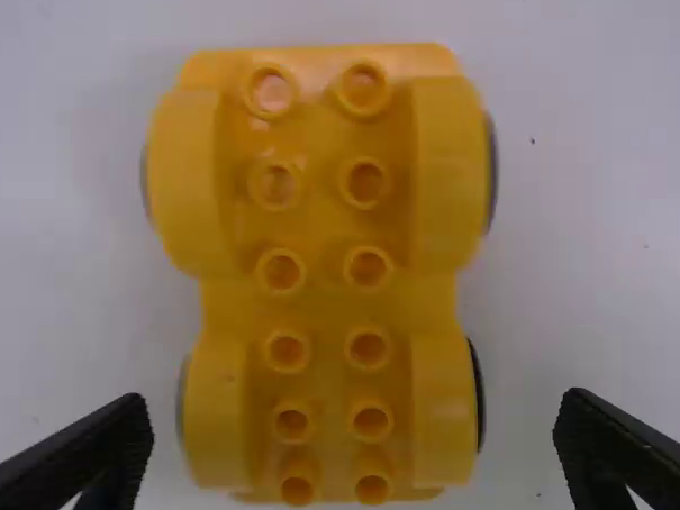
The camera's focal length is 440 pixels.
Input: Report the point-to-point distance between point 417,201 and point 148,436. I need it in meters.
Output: 0.076
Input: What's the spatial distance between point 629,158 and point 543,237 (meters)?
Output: 0.026
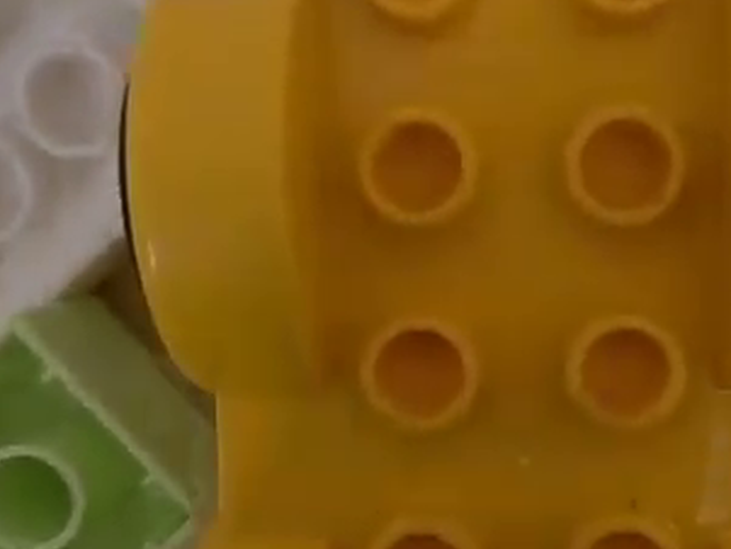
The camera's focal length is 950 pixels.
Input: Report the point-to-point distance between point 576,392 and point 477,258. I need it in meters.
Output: 0.013
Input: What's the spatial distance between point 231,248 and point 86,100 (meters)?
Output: 0.066
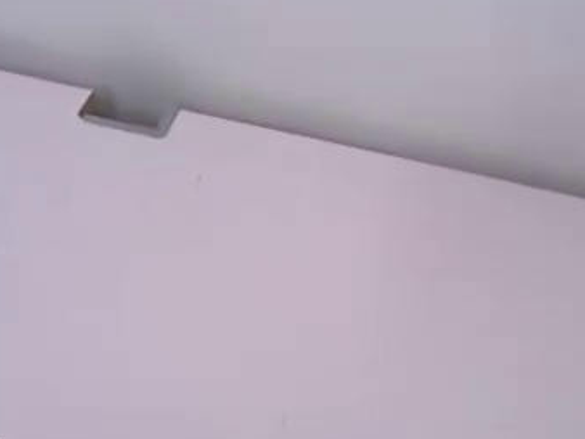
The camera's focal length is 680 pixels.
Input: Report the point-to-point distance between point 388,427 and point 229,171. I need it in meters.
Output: 0.198
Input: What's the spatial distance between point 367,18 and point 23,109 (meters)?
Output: 0.248
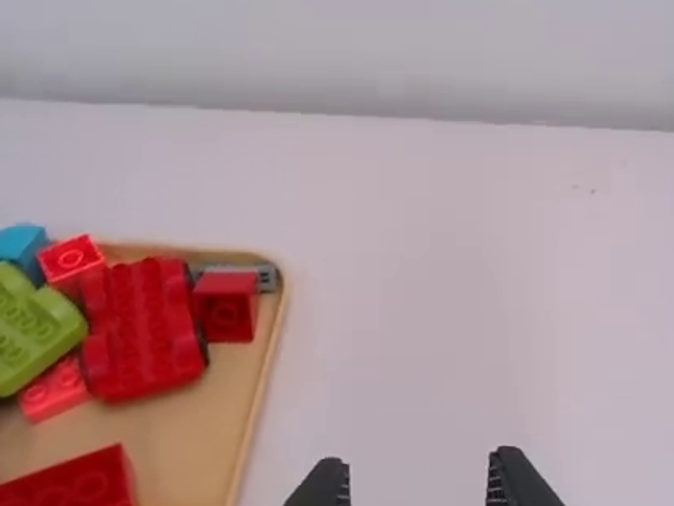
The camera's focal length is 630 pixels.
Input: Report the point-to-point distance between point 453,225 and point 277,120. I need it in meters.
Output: 0.197
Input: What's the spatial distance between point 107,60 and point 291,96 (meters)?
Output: 0.165
